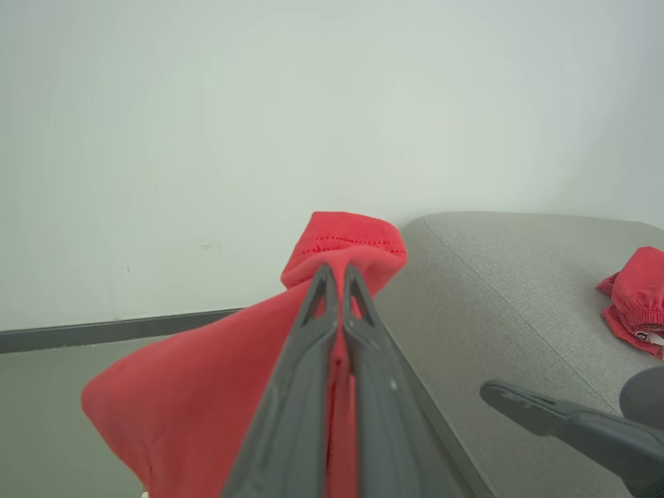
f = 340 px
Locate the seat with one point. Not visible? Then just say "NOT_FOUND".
(513, 290)

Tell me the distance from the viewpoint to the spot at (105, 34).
0.376 metres

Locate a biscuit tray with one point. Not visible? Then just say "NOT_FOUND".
NOT_FOUND

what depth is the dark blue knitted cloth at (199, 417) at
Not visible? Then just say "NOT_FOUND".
NOT_FOUND

